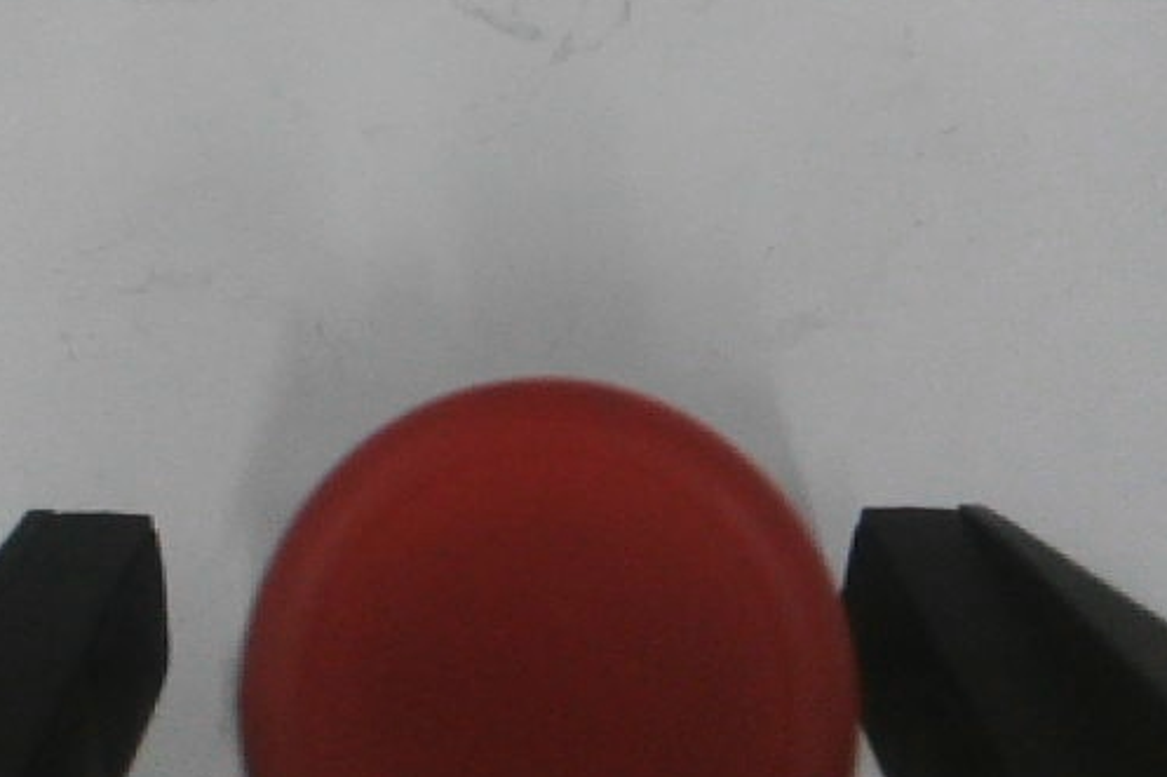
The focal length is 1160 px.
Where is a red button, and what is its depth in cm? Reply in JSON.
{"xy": [550, 651], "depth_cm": 9.5}
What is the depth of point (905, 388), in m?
0.15
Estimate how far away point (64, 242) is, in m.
0.16
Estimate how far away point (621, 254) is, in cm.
15.7
